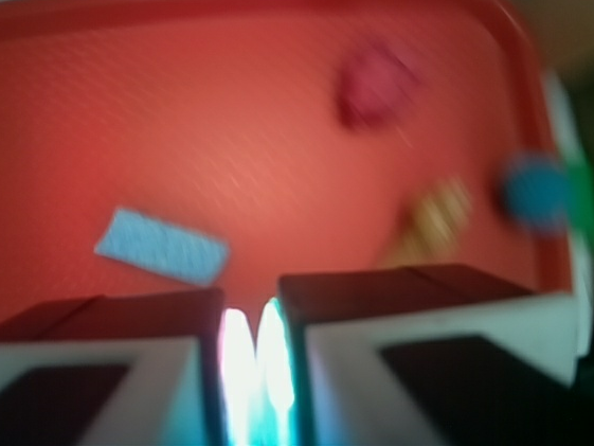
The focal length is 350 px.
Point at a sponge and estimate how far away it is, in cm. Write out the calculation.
Position in the image: (165, 249)
Edge pixels: (107, 230), (221, 267)
Span in pixels = sqrt((221 - 107)**2 + (267 - 230)**2) = 120 px
Physical span ~ 6.6 cm
Depth = focal length * physical span / span in pixels = 350 * 6.6 / 120 = 19.2 cm
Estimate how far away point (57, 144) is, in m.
0.195
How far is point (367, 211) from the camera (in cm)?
20.7
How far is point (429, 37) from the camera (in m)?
0.216
